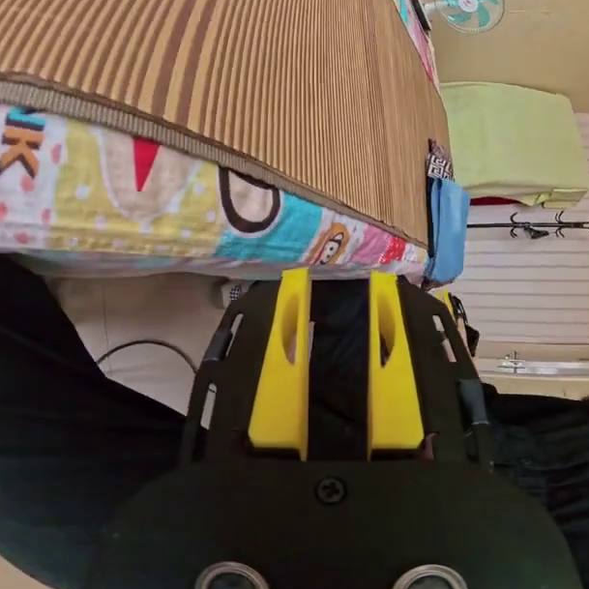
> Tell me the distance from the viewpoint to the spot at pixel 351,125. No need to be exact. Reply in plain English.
Somewhere near 343 millimeters.
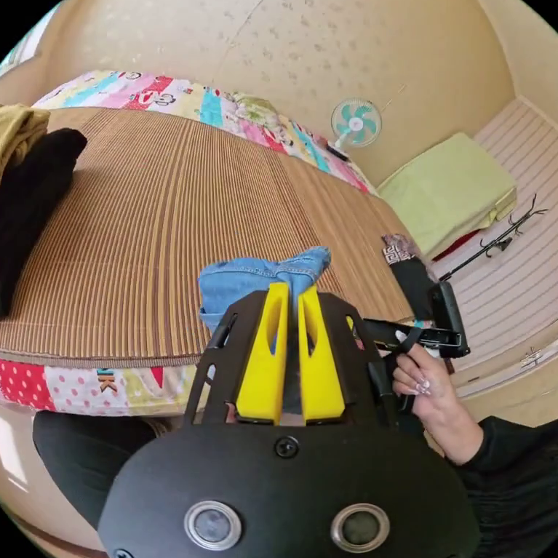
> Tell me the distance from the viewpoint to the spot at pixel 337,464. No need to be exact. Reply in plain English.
Somewhere near 38 millimeters.
